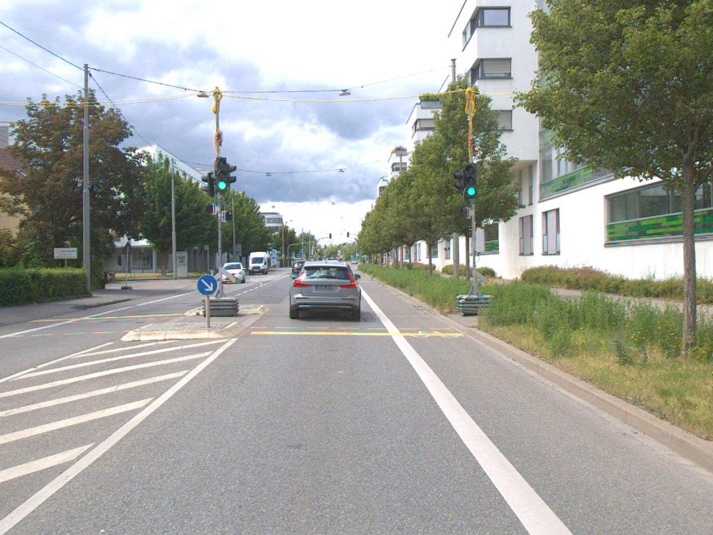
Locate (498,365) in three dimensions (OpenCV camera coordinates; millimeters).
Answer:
(2115, 1394, 11311)

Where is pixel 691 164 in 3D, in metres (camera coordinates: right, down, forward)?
(4.50, -1.31, 10.23)

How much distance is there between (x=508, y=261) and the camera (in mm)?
52343

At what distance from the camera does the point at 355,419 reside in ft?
24.4

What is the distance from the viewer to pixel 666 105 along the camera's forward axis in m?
10.5

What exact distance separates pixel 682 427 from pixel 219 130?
1653cm

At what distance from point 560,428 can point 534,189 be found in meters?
39.2

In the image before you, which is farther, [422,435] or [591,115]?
[591,115]

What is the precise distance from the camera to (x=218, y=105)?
20923 mm

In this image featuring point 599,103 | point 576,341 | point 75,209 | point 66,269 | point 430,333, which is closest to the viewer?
point 599,103

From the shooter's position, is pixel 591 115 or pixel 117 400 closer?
pixel 117 400

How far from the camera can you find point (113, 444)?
6.39 m

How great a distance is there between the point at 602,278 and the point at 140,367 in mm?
22821

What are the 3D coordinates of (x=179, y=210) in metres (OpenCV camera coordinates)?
(-16.22, -4.97, 69.40)

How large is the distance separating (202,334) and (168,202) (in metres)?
56.5

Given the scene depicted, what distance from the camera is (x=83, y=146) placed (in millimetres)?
40567

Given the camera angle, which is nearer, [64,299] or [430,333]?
[430,333]

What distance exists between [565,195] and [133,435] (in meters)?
35.1

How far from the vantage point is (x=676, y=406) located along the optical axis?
729 centimetres

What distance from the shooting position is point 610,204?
1308 inches

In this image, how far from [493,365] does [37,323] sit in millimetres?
15296

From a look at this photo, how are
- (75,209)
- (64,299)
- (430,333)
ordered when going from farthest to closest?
(75,209) → (64,299) → (430,333)

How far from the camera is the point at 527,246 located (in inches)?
1848
